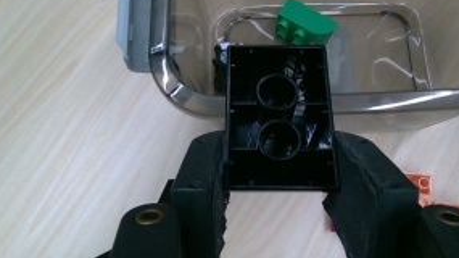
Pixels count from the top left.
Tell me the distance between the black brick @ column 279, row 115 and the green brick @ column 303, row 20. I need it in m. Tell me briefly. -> Best guess: 0.212 metres.
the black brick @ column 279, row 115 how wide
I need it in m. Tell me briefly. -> roughly 0.032 metres
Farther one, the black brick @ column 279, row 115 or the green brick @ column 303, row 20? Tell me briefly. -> It would be the green brick.
